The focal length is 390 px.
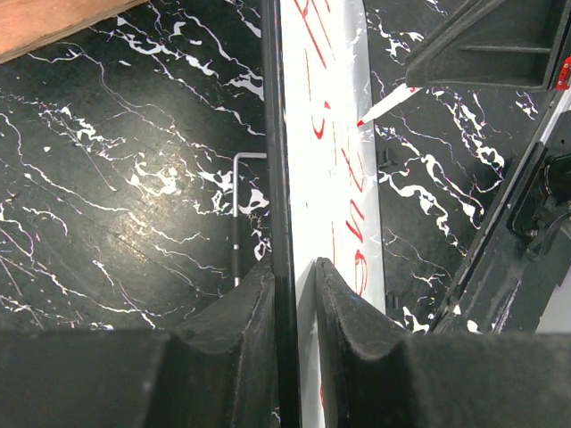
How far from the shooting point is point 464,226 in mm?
448

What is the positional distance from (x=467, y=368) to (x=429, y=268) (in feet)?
1.409

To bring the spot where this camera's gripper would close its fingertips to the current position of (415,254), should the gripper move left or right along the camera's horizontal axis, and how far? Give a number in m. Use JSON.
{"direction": "right", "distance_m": 0.142}

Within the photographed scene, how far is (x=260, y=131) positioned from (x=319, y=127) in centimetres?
23.3

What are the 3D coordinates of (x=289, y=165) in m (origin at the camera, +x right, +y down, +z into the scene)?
(0.001, -0.015, 0.122)

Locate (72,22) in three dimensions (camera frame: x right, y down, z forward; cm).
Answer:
(-18.2, -16.4, 33.6)

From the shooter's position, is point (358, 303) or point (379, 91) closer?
point (358, 303)

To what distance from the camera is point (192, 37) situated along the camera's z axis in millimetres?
376

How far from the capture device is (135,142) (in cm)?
35.4

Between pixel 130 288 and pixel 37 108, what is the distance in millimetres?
173

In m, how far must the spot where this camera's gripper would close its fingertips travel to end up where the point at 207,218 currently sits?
0.231

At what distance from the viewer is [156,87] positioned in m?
0.363

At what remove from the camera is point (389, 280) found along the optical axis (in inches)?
16.35

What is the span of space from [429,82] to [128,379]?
259mm

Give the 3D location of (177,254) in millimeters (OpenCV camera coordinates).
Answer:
(-98, 37, 357)

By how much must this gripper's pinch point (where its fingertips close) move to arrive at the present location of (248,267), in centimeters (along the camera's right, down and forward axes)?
(-4.0, 3.2, 22.5)

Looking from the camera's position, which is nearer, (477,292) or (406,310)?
(406,310)

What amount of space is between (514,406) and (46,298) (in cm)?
37.1

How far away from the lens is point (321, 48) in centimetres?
17.4

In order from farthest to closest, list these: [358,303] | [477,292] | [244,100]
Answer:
[477,292] > [244,100] > [358,303]

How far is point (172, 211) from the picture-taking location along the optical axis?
35.9cm

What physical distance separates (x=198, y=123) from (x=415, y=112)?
0.245 metres

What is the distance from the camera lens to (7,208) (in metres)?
0.323

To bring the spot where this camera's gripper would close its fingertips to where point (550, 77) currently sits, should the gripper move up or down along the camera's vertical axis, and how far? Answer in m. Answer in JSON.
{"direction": "up", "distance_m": 0.099}

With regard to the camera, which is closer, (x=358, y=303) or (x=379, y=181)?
(x=358, y=303)

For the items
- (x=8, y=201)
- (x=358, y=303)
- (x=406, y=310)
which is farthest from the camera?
(x=406, y=310)

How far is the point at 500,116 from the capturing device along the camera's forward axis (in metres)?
0.476
